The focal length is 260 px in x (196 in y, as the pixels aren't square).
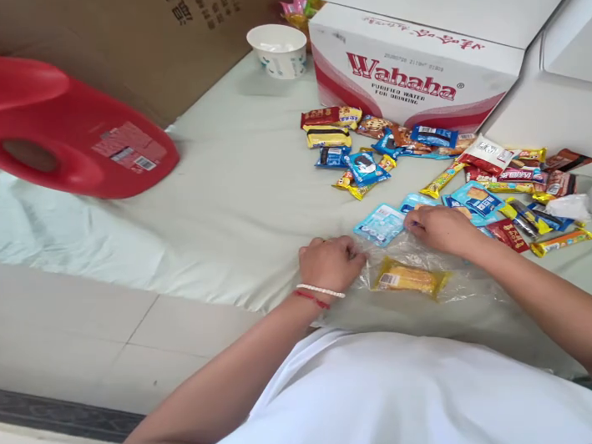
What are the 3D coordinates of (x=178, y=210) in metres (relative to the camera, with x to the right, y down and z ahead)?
(-0.181, -0.026, 0.527)

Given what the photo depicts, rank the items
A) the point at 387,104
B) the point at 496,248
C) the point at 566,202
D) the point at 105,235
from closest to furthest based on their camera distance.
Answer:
the point at 496,248, the point at 566,202, the point at 387,104, the point at 105,235

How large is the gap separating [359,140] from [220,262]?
384mm

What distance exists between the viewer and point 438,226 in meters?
0.315

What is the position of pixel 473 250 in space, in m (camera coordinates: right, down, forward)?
(0.216, 0.049, 0.279)

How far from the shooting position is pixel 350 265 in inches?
14.34

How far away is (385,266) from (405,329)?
12.7 centimetres

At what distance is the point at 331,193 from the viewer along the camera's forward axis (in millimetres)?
482

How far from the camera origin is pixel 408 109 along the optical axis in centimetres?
47.4

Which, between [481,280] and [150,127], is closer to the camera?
[481,280]

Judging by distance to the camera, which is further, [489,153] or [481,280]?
[489,153]

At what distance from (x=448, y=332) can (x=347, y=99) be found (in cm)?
58.9

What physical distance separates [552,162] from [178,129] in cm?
73.0

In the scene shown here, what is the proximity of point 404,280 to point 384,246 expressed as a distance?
87 millimetres

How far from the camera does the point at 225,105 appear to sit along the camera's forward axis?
2.025 ft

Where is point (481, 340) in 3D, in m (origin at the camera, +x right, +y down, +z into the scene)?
(0.272, 0.240, 0.336)

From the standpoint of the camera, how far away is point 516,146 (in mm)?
398

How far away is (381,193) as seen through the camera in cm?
46.2

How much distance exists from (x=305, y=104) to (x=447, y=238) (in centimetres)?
50.5

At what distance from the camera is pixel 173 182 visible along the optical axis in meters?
0.547

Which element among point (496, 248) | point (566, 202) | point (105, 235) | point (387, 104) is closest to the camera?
point (496, 248)

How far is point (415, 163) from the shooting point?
48.1 centimetres

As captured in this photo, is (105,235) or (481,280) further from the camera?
(105,235)
